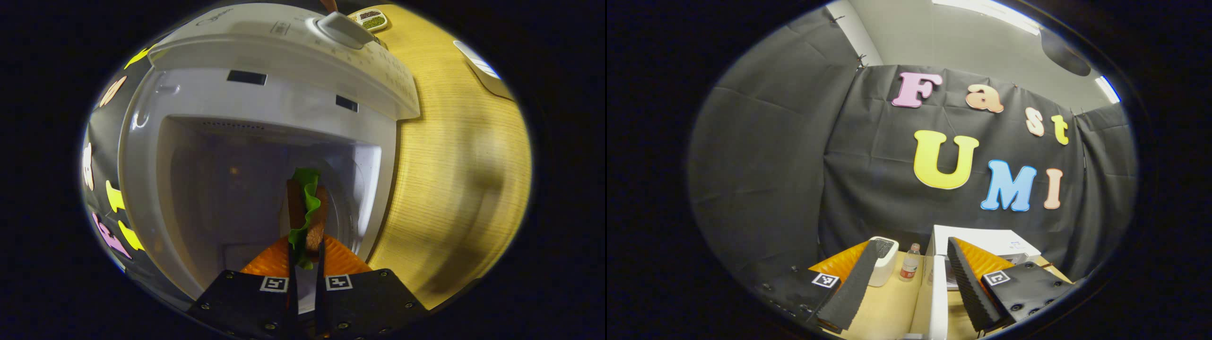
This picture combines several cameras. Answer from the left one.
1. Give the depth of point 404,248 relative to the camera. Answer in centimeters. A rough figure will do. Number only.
13
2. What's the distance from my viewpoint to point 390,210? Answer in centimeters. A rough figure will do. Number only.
16
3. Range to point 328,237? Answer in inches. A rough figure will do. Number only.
5
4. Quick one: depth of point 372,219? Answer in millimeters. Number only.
138
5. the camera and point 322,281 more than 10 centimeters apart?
no
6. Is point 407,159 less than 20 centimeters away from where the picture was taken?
yes
